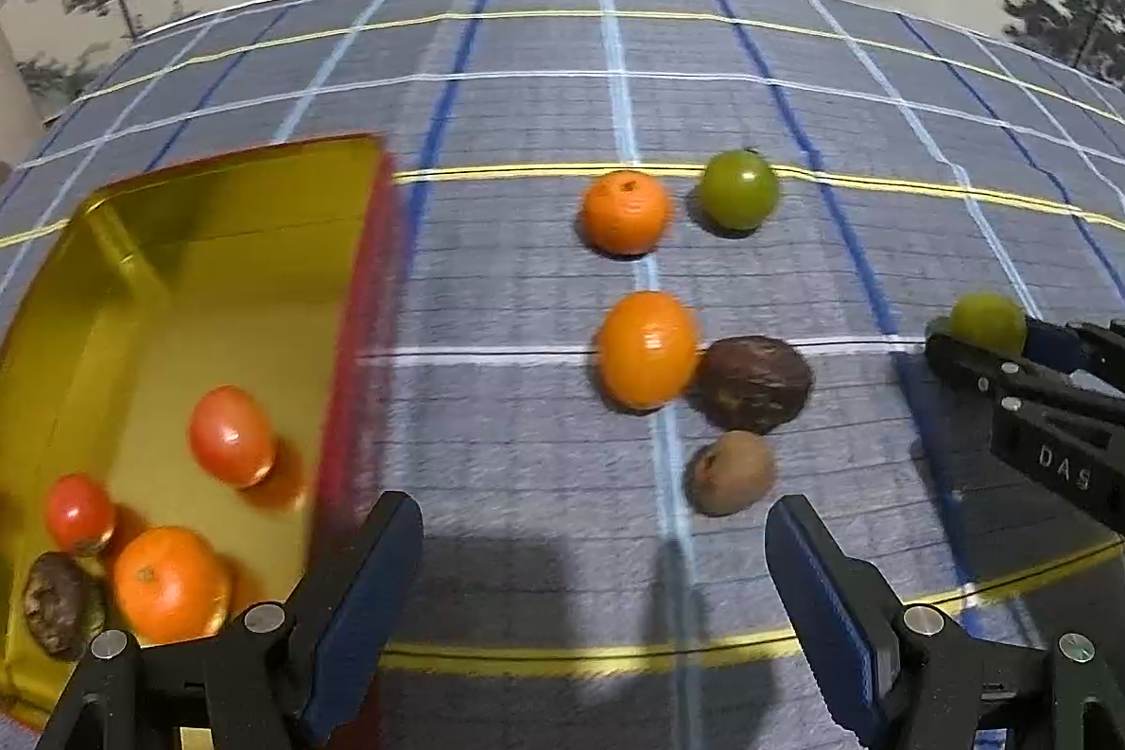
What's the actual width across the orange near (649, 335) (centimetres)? 3 centimetres
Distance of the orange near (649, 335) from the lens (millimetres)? 182 millimetres
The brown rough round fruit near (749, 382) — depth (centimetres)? 18 centimetres
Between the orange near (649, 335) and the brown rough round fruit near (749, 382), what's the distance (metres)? 0.04 metres
